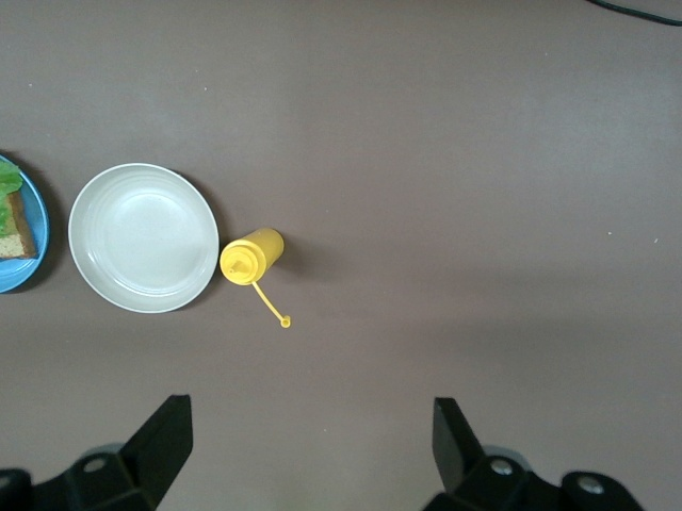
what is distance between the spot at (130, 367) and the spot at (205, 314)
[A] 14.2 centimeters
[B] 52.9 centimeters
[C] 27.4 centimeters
[A] 14.2 centimeters
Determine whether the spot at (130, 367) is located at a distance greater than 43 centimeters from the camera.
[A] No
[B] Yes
[B] Yes
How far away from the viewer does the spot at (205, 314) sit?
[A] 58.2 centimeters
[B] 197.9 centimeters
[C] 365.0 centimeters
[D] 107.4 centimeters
[A] 58.2 centimeters
